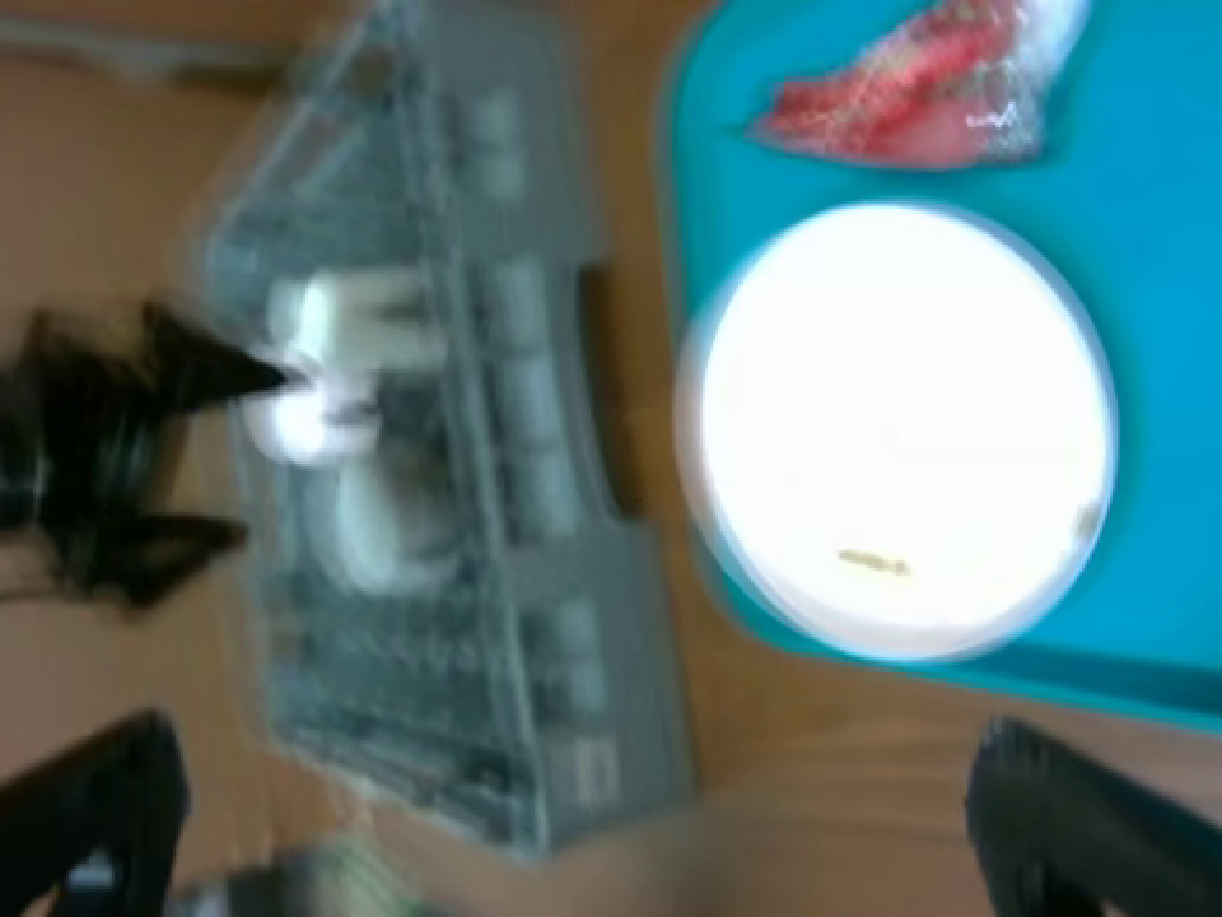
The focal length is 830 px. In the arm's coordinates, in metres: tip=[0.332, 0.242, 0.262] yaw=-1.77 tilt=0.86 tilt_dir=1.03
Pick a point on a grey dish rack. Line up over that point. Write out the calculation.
Grey dish rack: at (418, 131)
Where the gripper would land: (1175, 472)
Gap right in the picture ≈ -0.338 m
Gap up in the picture ≈ 0.146 m
Picture right, in the arm's axes = (cos(yaw), sin(yaw)) = (cos(-1.77), sin(-1.77)) = (-0.198, -0.980)
Picture up, in the arm's axes = (-sin(yaw), cos(yaw)) = (0.980, -0.198)
Move = gap right * picture right + gap up * picture up = -0.338 * (-0.198, -0.980) + 0.146 * (0.980, -0.198) = (0.210, 0.302) m
Target = tip + move = (0.332, 0.242) + (0.210, 0.302) = (0.542, 0.544) m
Distance to move = sqrt(0.210^2 + 0.302^2) = 0.368 m
Lined up before the move (within 0.02 m)? 0.368 >= 0.02, so no
